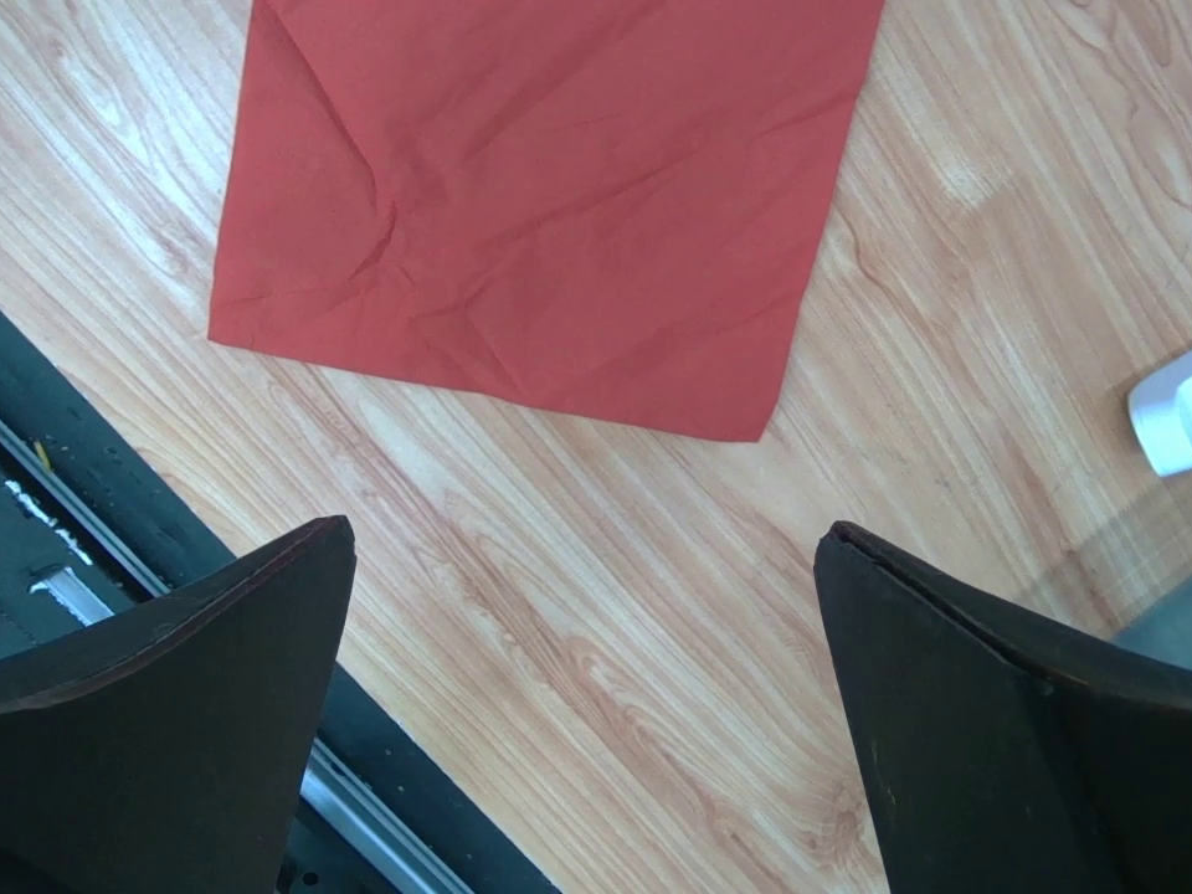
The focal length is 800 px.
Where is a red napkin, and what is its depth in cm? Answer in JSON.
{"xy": [535, 169], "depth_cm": 27.2}
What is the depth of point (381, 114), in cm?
26.3
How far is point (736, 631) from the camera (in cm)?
32.0
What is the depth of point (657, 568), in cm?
31.1
